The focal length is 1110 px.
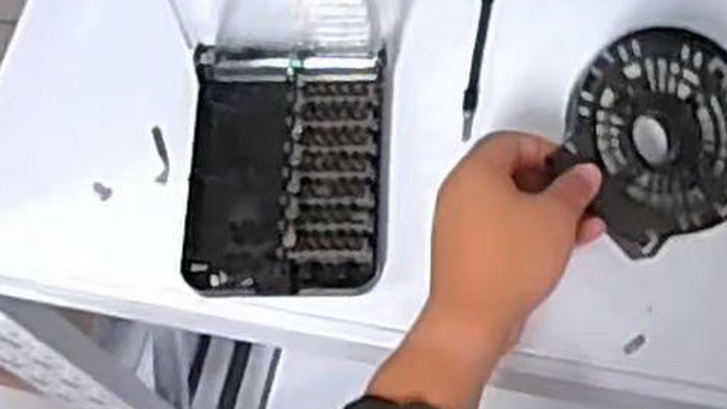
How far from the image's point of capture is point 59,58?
0.714 m

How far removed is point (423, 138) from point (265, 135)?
0.328 feet

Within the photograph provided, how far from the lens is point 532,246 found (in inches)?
20.34

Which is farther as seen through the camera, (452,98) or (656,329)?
(452,98)

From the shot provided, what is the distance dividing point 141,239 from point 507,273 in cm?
24.7

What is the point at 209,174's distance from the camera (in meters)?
0.671

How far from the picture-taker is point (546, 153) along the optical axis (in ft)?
1.895

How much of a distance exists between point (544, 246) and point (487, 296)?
0.141 feet

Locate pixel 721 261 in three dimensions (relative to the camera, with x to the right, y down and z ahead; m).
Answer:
(0.200, 0.032, 0.603)

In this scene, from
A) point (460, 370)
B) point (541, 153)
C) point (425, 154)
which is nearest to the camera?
point (460, 370)

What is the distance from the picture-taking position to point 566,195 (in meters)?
0.539

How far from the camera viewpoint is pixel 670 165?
597 millimetres

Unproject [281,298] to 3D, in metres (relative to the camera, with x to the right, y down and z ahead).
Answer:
(-0.044, 0.052, 0.619)

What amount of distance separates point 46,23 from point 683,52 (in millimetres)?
388

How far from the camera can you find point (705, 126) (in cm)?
60.3

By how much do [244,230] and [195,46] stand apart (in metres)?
0.112

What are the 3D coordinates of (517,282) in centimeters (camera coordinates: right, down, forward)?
(7.1, 3.6, 50.6)

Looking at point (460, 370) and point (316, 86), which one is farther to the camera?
point (316, 86)

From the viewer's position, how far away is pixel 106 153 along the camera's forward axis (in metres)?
0.689

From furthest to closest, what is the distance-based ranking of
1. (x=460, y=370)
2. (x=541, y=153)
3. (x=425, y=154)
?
(x=425, y=154) → (x=541, y=153) → (x=460, y=370)

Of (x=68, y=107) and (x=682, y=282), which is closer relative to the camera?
(x=682, y=282)

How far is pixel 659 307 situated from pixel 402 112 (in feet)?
0.627

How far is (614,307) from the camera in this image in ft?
1.965
